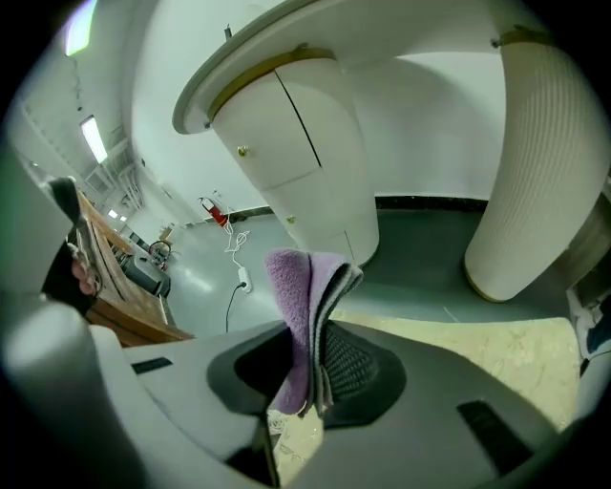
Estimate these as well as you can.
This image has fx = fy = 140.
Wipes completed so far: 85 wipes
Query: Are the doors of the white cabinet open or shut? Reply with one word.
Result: Shut
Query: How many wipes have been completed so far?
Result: So far, 85 wipes have been completed.
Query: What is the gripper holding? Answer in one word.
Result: Cloth
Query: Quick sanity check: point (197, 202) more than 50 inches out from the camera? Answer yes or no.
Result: Yes
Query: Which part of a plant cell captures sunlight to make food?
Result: The chloroplast
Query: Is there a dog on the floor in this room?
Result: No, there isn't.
